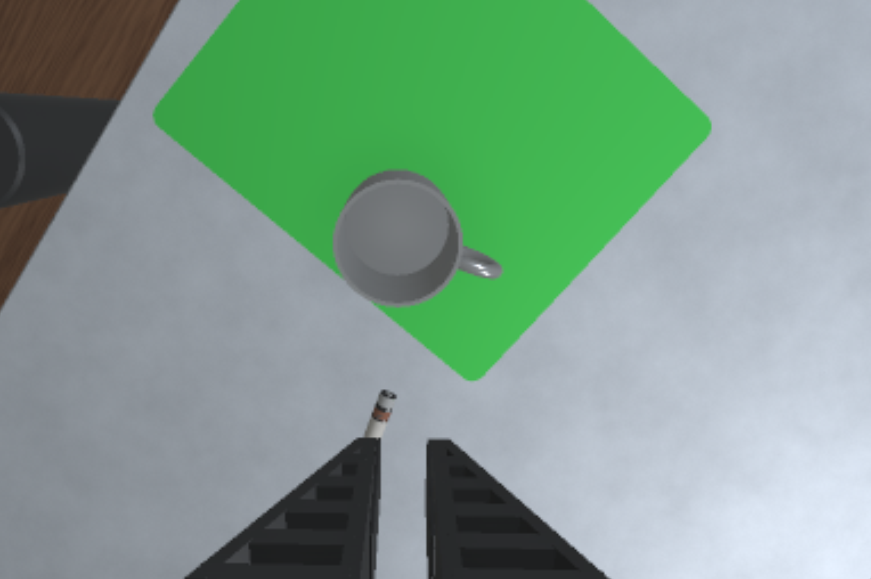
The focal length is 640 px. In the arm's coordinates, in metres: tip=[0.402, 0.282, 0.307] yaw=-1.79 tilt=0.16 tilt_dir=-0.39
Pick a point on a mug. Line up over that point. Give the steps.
Mug: pixel (402, 240)
Going straight down, the gripper lands at: (395, 223)
Offset right in the picture ≈ 0.006 m
Offset up in the picture ≈ -0.014 m
Picture right, in the arm's axes = (cos(yaw), sin(yaw)) = (cos(-1.79), sin(-1.79)) = (-0.217, -0.976)
Picture up, in the arm's axes = (-sin(yaw), cos(yaw)) = (0.976, -0.217)
Move = offset right * picture right + offset up * picture up = 0.006 * (-0.217, -0.976) + (-0.014) * (0.976, -0.217) = (-0.015, -0.003) m
Goal = tip + move = (0.402, 0.282) + (-0.015, -0.003) = (0.387, 0.279) m
Length of the move = sqrt((-0.015)^2 + (-0.003)^2) = 0.015 m
Lined up before the move (within 0.02 m)? 0.015 < 0.02, so yes
